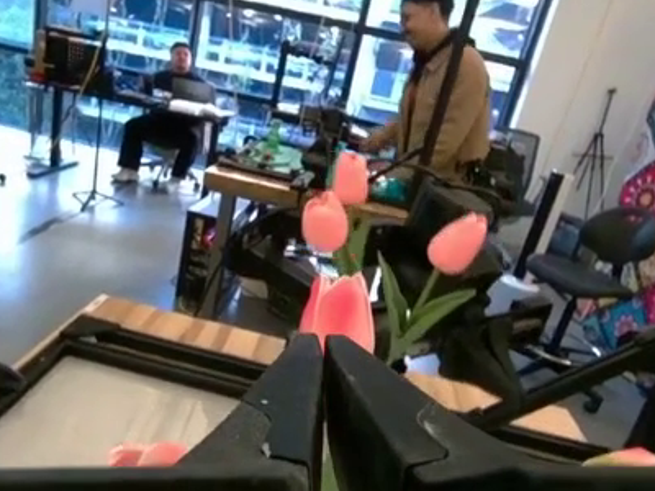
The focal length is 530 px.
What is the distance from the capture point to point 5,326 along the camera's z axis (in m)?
2.07

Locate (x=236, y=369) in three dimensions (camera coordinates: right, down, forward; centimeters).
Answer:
(-12.4, 16.6, 69.9)

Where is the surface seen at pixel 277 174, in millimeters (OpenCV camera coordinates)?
(-193, -265, 1993)

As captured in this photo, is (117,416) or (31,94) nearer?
(117,416)

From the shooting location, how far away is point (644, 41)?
172.04 inches

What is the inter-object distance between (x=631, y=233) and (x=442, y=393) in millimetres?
2372

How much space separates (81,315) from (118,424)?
22.3cm

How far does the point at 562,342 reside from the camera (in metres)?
3.03

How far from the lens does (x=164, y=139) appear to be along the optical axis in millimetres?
4360

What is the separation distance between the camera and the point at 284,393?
0.08m

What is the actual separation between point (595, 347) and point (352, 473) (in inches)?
137.08

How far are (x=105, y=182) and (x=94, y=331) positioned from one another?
397.7 cm

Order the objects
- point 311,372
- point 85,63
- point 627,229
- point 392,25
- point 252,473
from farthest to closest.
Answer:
point 392,25 > point 85,63 > point 627,229 > point 311,372 > point 252,473

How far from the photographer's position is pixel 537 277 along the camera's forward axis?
269.3cm

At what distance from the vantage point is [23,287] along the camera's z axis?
2407 mm

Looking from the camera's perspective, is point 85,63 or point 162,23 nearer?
point 85,63

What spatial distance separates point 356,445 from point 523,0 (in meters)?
5.29

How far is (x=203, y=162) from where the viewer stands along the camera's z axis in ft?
14.96

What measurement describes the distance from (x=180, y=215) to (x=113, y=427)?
3.48m

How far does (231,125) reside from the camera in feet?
14.92

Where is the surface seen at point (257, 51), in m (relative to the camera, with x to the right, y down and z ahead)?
(-0.629, -1.713, 4.717)

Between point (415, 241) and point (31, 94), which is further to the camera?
point (31, 94)

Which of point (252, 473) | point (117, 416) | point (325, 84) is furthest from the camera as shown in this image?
point (325, 84)
